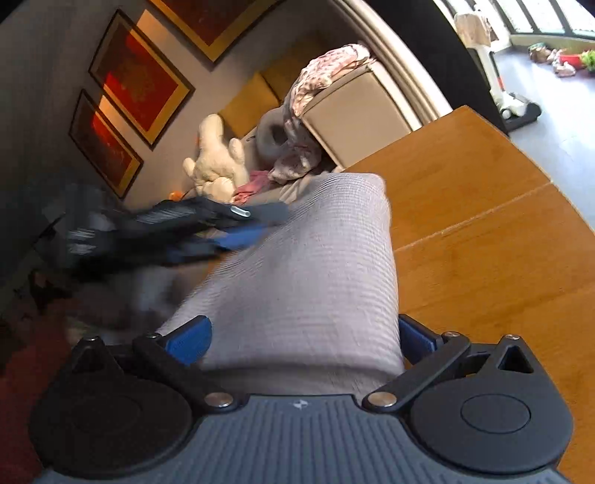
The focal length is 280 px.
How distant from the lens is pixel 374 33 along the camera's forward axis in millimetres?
720

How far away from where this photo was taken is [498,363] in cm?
6.4

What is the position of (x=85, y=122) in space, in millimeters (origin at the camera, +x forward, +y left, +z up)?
(1864, 2120, 1273)

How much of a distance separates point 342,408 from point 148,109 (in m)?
2.270

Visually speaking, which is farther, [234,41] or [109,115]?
[109,115]

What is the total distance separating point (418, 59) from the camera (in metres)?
0.807

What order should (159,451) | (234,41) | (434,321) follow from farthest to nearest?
1. (234,41)
2. (434,321)
3. (159,451)

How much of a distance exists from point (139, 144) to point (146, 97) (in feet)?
1.468

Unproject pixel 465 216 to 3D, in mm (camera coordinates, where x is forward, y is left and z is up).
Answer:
(178, -122, 26)

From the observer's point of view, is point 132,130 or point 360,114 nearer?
point 360,114

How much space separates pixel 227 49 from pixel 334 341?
1.762 metres

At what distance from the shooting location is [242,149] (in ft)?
4.450

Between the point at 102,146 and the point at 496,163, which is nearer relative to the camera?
the point at 496,163

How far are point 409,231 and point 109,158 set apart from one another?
284.2cm

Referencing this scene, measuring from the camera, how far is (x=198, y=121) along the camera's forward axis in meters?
1.652

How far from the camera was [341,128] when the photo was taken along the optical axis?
667 millimetres

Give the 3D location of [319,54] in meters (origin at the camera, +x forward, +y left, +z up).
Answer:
(1.141, -0.093, 1.001)

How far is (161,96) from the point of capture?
5.142 feet

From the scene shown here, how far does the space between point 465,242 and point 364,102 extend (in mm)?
569

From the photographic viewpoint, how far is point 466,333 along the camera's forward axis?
119 millimetres

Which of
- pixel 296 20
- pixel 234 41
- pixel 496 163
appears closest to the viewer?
pixel 496 163

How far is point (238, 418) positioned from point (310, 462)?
0.063 feet

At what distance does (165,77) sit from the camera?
1.456 meters
